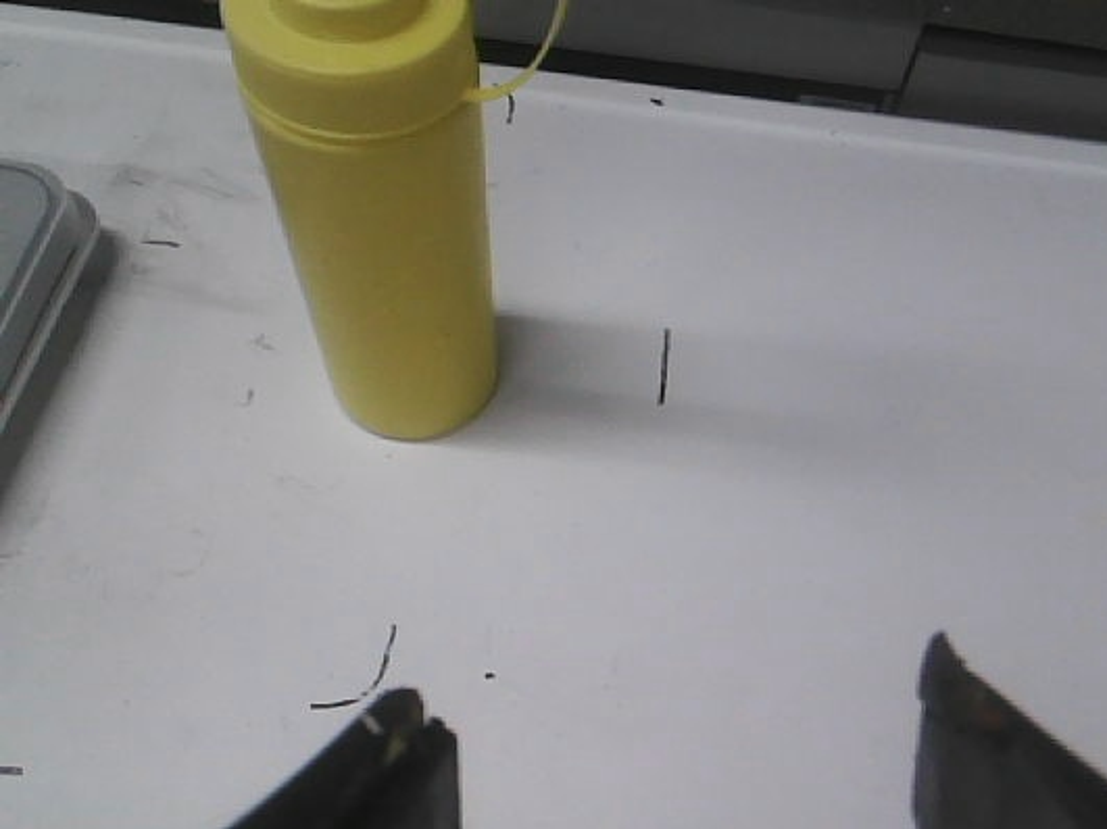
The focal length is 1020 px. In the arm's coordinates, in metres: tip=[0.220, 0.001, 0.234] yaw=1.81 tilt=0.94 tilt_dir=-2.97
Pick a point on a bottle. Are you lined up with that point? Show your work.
Bottle: at (359, 88)
Where the gripper would land, going straight down: below the image
Gap right in the image ≈ -0.072 m
Gap up in the image ≈ 0.179 m
Image right, in the arm's axes = (cos(yaw), sin(yaw)) = (cos(1.81), sin(1.81)) = (-0.237, 0.972)
Image up, in the arm's axes = (-sin(yaw), cos(yaw)) = (-0.972, -0.237)
Move = gap right × image right + gap up × image up = -0.072 × (-0.237, 0.972) + 0.179 × (-0.972, -0.237) = (-0.157, -0.112) m
Target = tip + move = (0.220, 0.001) + (-0.157, -0.112) = (0.063, -0.111) m
Length of the move = √((-0.157)² + (-0.112)²) = 0.193 m
Lined up (within 0.02 m)? 0.193 ≥ 0.02, so no
